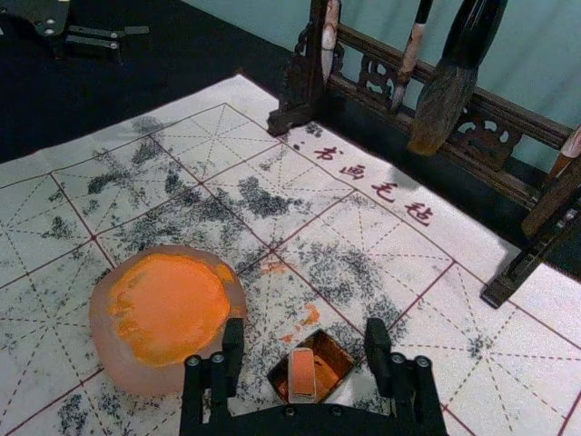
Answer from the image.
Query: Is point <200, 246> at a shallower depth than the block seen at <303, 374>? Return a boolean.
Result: False
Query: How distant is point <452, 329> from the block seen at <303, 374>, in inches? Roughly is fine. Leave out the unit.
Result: 5
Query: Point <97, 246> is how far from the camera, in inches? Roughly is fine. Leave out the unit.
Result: 11
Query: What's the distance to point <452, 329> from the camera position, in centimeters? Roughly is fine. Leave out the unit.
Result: 23
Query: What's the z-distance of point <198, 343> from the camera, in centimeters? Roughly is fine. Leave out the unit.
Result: 21
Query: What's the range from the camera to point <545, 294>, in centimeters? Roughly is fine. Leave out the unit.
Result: 25
